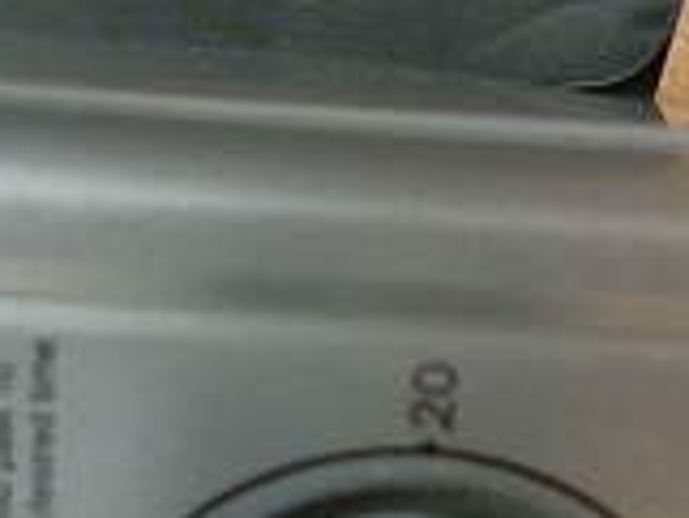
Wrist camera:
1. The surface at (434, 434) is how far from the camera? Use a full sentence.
Judging by eye, the surface at (434, 434) is 3.1 inches from the camera.
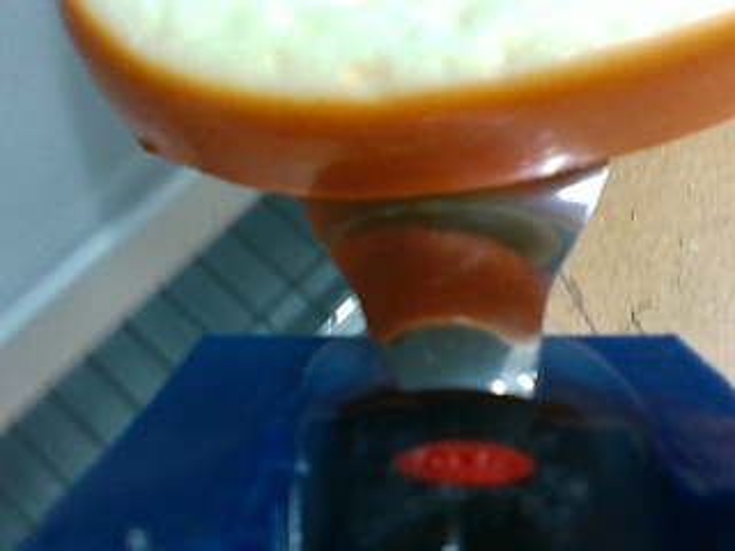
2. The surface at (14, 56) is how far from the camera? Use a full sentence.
Judging by eye, the surface at (14, 56) is 6.4 inches from the camera.
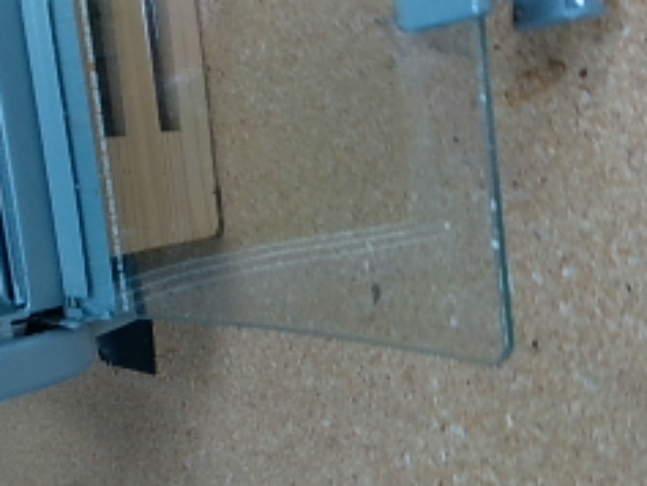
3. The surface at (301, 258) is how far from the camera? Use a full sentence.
Judging by eye, the surface at (301, 258) is 12.2 inches from the camera.
